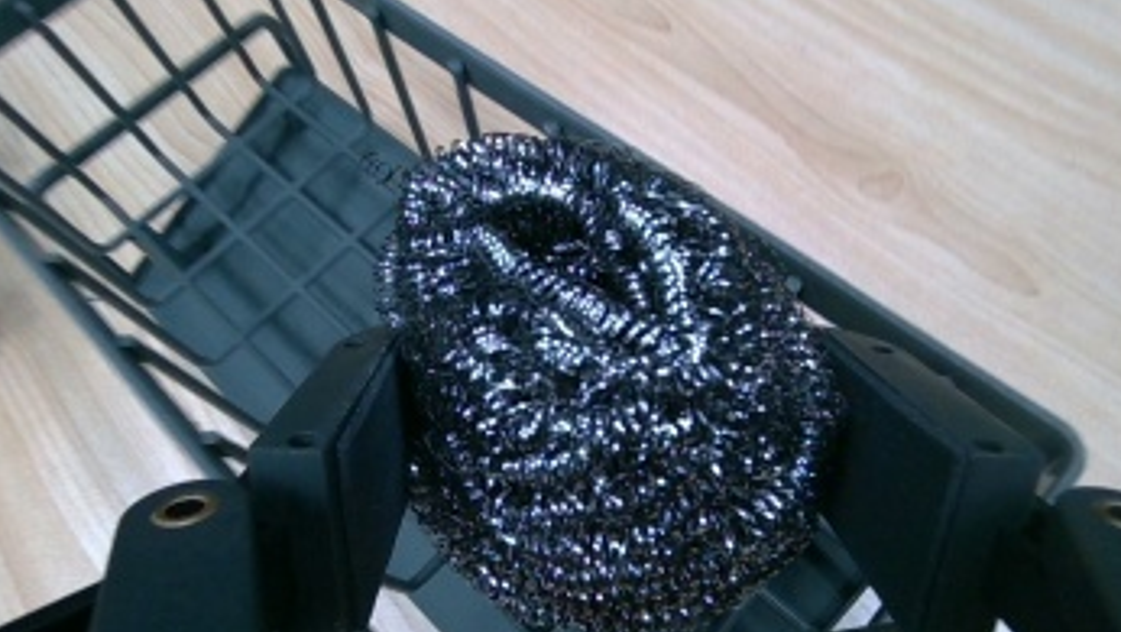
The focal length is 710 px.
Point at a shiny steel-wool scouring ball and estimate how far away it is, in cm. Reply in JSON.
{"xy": [626, 400], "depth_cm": 7.5}
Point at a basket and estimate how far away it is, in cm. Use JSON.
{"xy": [299, 111], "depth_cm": 22.0}
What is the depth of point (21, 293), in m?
0.255
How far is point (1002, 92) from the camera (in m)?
0.249
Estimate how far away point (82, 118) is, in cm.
28.7
